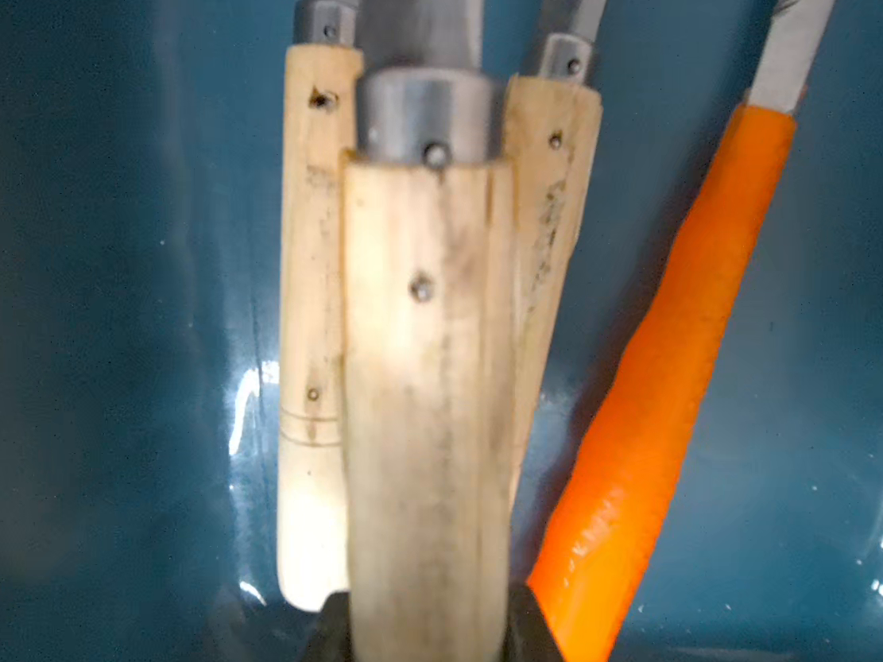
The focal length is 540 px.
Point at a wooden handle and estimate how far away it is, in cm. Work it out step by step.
Pixel: (323, 68)
Edge pixels: (308, 609), (324, 45)
Size in the image = √((324 - 308)² + (609 - 45)²) = 564 px
Actual size ≈ 12.5 cm
Distance from the camera = focal length · actual size / size in the image = 540 · 12.5 / 564 = 12.0 cm
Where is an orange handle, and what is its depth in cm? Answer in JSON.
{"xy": [615, 502], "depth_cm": 13.8}
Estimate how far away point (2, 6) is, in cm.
9.0
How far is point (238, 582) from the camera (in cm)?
15.8
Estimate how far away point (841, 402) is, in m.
0.151
